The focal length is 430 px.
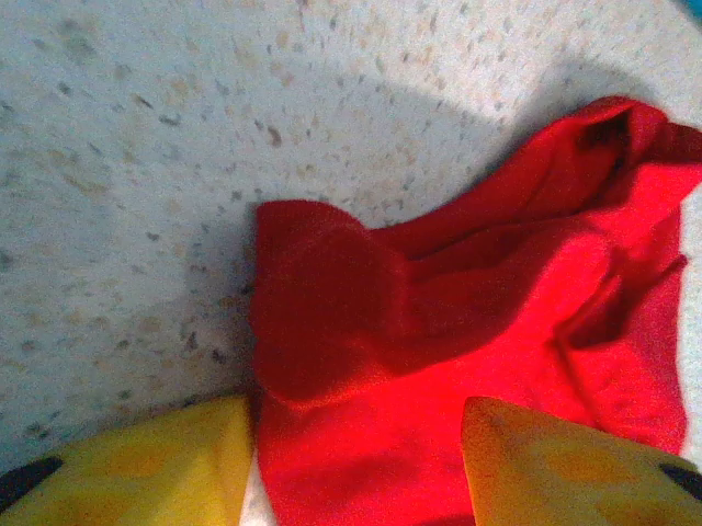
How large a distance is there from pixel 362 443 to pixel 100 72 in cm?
9.9

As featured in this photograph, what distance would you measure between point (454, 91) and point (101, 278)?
0.10 meters

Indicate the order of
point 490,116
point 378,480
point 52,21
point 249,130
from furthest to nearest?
point 490,116 > point 378,480 > point 249,130 > point 52,21

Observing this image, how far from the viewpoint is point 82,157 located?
7.2cm

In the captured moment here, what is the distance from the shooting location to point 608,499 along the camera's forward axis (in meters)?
0.06

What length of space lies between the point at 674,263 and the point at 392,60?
6.75 inches

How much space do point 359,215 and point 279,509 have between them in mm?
72

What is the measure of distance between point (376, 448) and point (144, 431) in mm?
62

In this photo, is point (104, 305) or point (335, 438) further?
point (335, 438)

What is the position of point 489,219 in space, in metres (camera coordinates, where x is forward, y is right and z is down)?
(0.131, 0.043, -0.013)

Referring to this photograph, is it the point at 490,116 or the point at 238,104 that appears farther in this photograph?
the point at 490,116

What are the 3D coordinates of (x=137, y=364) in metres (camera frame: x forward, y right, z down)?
(0.080, -0.040, 0.019)

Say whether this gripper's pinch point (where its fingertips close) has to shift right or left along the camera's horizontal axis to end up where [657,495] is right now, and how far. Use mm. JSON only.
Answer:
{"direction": "right", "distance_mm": 39}

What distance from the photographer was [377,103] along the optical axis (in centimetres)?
10.9

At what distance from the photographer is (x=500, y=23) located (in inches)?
5.34

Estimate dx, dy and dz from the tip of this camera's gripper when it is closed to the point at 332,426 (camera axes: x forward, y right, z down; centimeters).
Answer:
(1.0, -0.6, 0.6)

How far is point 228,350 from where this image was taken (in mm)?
91

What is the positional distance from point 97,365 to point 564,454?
8.2cm

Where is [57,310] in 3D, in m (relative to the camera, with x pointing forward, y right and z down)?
(0.071, -0.050, 0.008)

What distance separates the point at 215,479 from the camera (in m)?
0.07

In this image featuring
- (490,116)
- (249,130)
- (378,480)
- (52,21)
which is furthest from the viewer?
(490,116)

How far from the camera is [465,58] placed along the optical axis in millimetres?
127

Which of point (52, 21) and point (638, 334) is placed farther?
point (638, 334)

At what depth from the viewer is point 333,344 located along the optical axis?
76mm

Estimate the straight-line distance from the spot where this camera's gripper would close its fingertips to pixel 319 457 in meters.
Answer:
0.02

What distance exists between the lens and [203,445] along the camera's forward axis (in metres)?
0.07

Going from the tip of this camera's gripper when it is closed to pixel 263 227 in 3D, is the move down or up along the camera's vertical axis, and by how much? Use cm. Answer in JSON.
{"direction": "up", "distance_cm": 4.2}
